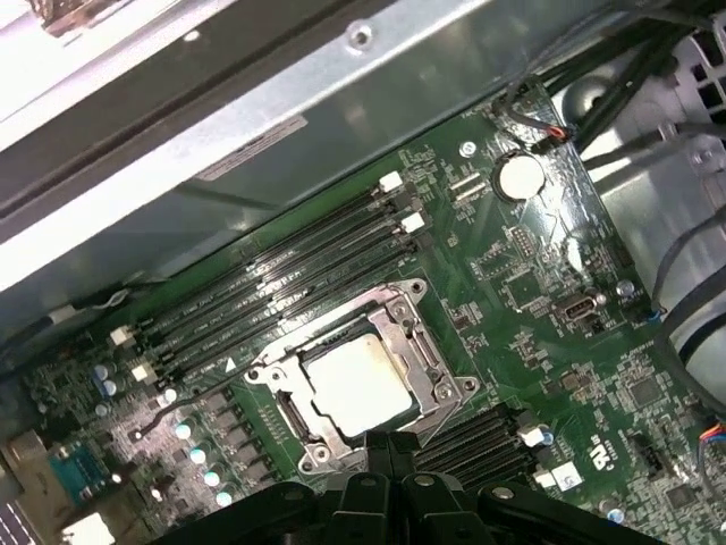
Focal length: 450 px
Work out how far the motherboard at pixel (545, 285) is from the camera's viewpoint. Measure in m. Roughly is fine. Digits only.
0.22
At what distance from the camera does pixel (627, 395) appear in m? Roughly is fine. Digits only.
0.22
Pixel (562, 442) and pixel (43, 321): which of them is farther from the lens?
pixel (562, 442)
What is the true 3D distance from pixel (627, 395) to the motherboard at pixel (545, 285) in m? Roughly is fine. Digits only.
0.07
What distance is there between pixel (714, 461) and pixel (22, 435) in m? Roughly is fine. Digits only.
0.34
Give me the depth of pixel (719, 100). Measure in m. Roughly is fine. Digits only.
0.20
